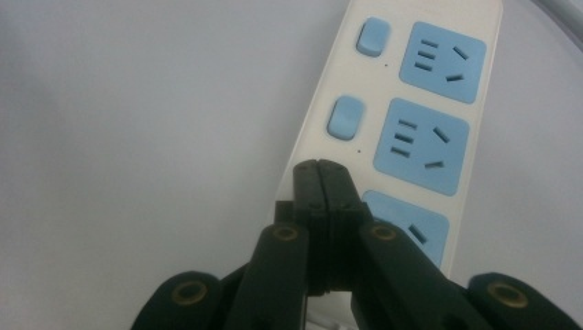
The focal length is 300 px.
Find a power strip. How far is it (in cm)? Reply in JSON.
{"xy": [393, 117], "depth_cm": 12.5}
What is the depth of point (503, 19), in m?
0.179
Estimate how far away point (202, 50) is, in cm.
16.4
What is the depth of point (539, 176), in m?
0.153
